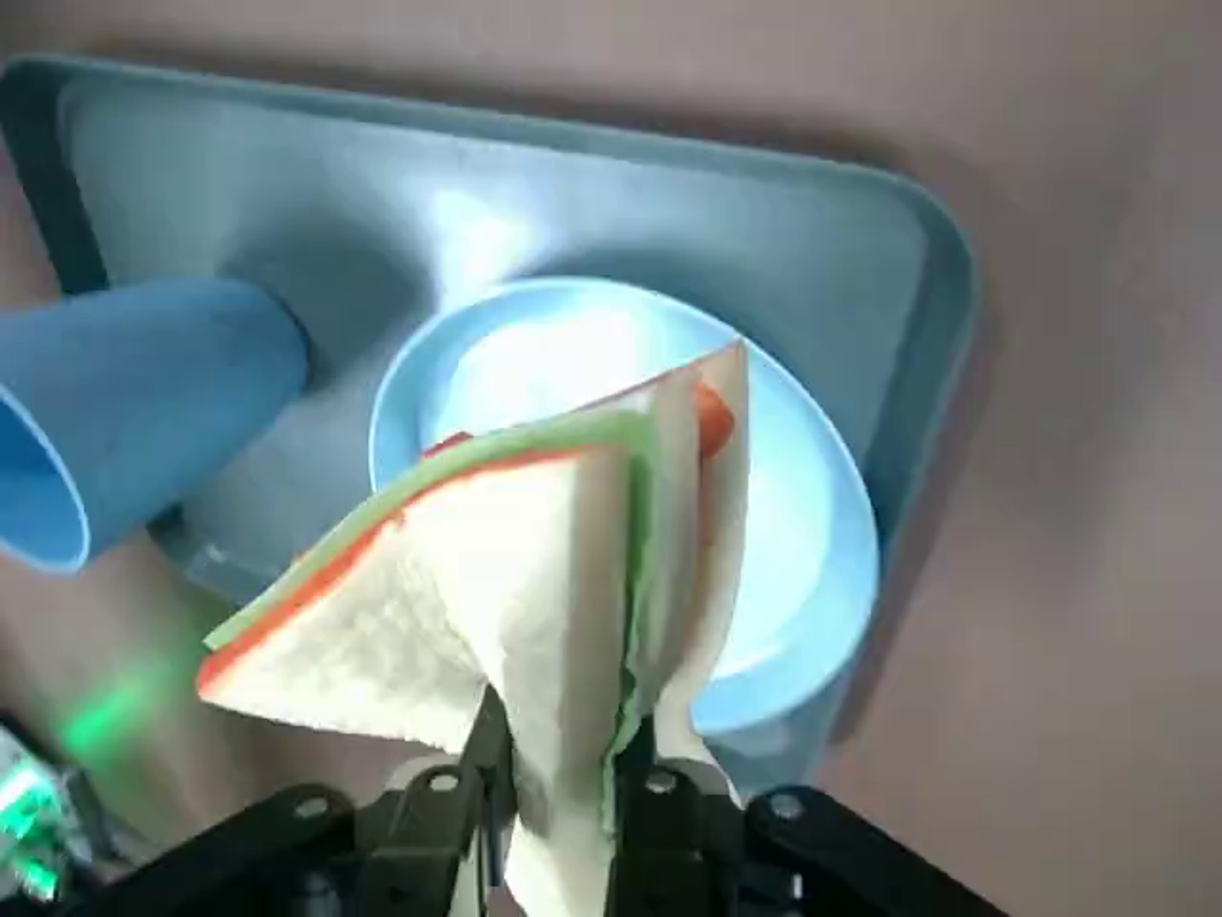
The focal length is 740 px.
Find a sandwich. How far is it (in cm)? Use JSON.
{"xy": [518, 595], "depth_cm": 12.2}
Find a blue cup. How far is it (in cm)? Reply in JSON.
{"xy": [115, 411], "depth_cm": 21.0}
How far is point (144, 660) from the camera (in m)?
0.50
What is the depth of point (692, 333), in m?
0.22
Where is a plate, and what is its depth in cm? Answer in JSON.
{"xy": [802, 518], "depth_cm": 23.8}
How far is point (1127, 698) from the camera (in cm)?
24.6
